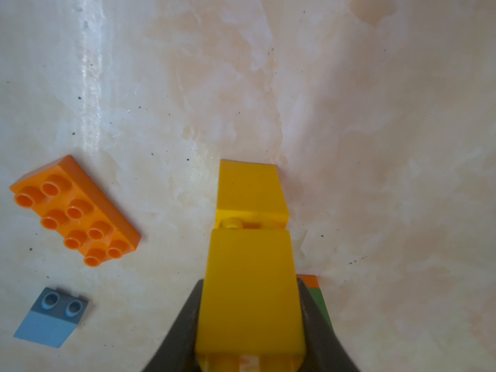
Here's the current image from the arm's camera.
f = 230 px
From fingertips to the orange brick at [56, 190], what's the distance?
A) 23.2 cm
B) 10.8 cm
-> B
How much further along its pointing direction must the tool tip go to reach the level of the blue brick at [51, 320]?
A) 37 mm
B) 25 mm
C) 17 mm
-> A
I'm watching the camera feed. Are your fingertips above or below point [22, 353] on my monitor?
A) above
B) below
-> A
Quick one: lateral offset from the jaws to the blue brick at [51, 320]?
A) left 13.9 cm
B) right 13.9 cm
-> A
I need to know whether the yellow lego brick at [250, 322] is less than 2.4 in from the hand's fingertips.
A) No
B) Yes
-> B
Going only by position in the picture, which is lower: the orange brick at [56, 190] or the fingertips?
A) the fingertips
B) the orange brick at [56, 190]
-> A
